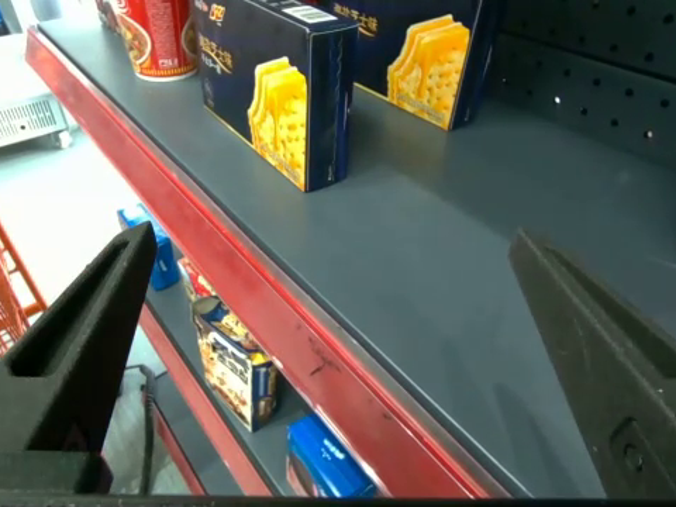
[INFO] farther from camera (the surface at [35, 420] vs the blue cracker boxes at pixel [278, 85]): blue cracker boxes at pixel [278, 85]
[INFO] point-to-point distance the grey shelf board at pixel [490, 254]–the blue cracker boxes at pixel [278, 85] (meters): 0.181
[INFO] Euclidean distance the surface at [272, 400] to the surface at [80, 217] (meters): 1.141
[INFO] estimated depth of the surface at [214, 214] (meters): 0.319
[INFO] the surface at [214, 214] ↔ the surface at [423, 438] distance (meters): 0.197
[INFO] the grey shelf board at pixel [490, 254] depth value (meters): 0.294
